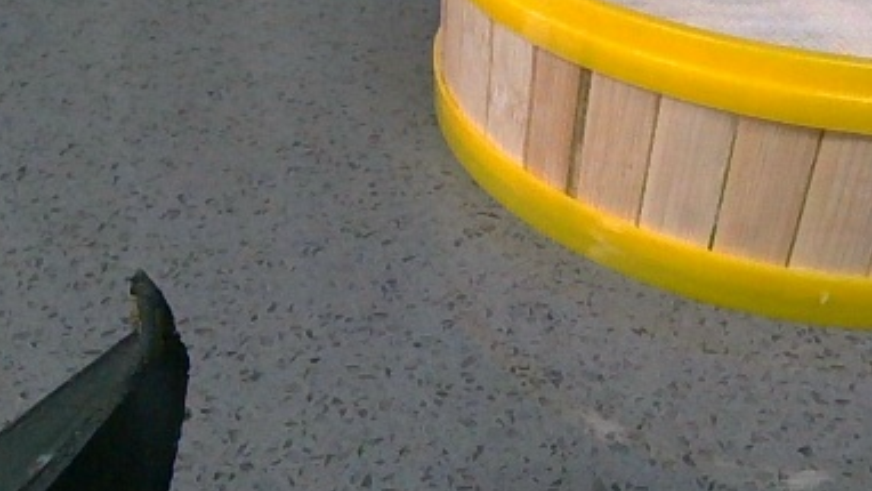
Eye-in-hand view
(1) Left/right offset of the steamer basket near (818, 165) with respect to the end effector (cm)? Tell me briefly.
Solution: 6.4 cm right, approximately.
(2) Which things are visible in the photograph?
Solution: Round yellow-banded wooden container, whitish material inside it, dark gripper finger, speckled grey surface
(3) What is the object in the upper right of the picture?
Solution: A round wood-slatted container with yellow bands
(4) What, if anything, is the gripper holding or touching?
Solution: Nothing visible
